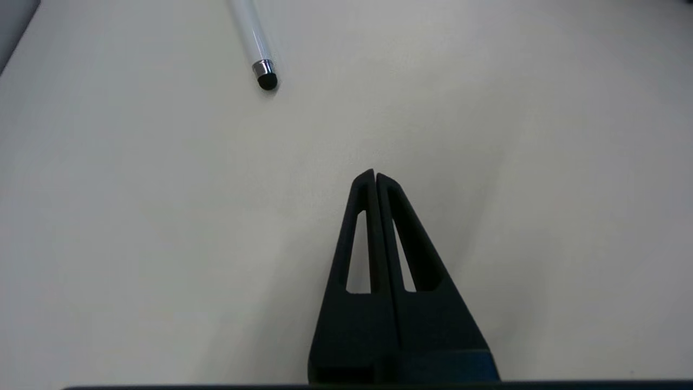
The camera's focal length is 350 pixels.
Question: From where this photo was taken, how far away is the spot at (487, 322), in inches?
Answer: Roughly 5.8 inches.

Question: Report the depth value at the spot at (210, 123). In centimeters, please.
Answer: Roughly 15.5 centimeters.

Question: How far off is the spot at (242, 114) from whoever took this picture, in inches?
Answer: Roughly 6.1 inches.

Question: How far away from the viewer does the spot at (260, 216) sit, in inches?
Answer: Roughly 6.0 inches.

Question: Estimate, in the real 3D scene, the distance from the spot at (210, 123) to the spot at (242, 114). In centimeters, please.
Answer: Roughly 1.5 centimeters.

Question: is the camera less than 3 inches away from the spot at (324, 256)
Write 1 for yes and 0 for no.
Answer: 0

